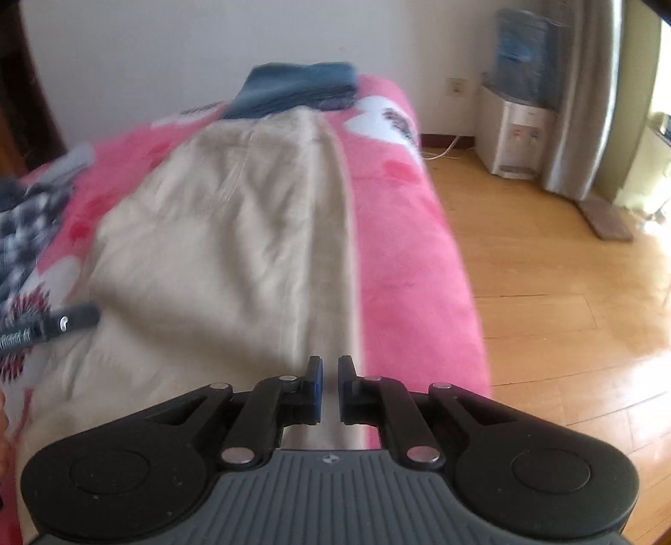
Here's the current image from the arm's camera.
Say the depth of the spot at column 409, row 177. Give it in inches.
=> Roughly 13.9in.
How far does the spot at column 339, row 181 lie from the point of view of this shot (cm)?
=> Its depth is about 30.6cm.
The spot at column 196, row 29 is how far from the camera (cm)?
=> Approximately 101.0cm.
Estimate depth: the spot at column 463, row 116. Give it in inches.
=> Roughly 50.2in from the viewpoint.
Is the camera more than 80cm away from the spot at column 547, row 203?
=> Yes.
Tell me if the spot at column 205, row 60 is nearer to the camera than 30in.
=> No.
